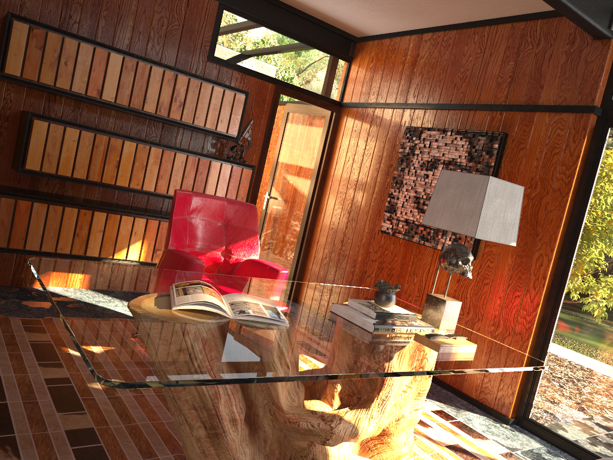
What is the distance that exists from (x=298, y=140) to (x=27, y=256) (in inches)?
105

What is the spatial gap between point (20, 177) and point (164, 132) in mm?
1055

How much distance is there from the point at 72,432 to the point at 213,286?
784 mm

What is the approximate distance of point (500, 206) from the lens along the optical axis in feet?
7.72

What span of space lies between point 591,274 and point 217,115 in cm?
272

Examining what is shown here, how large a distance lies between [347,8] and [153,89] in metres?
1.68

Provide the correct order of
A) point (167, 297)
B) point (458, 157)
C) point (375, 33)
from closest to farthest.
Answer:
point (167, 297)
point (458, 157)
point (375, 33)

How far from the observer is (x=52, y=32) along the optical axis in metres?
3.28

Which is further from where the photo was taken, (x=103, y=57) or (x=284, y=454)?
(x=103, y=57)

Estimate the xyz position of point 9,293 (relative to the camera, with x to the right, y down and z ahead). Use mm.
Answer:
(-1985, 422, 3546)

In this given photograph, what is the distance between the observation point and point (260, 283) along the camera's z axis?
2.59 metres

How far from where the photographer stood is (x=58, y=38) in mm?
3280

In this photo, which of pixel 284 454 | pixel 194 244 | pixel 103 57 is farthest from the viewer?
pixel 103 57

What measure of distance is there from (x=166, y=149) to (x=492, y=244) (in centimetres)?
236

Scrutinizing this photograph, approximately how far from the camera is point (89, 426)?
215cm

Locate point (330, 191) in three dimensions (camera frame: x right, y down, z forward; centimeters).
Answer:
(22, -36, 497)

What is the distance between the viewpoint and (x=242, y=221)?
3322mm

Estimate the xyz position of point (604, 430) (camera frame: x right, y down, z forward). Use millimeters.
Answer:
(1626, 1097, 2899)

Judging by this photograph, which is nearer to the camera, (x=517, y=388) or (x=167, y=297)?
(x=167, y=297)

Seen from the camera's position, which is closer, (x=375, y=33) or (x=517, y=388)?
(x=517, y=388)

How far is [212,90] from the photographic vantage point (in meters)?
3.93

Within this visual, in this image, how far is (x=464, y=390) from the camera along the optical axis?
11.6ft

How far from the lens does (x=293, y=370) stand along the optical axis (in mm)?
1501
